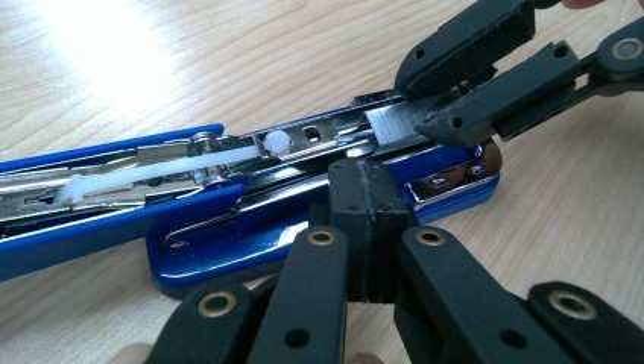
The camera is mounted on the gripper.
Of the two, the surface at (269, 188) and the surface at (357, 216), which one is farther back?
surface at (269, 188)
Find the distance between the staple channel at (319, 137) and the camera. [inches] Just the number.
4.0
how far away is the surface at (617, 38) from the camera in this shot
[inches] Just the number.
2.9
ok so the surface at (224, 194) and the surface at (609, 143), which one is further away from the camera in this shot
surface at (609, 143)
